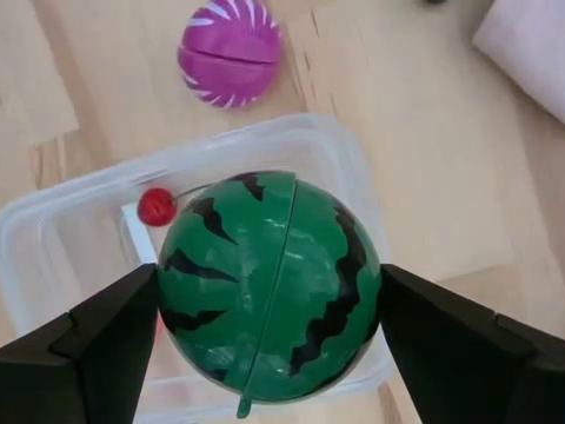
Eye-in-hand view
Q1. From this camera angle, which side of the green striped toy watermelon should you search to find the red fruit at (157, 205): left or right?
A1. Left

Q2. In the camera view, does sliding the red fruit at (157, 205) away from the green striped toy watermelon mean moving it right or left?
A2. Left

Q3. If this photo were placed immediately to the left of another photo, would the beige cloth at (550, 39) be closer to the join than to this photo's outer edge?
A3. Yes

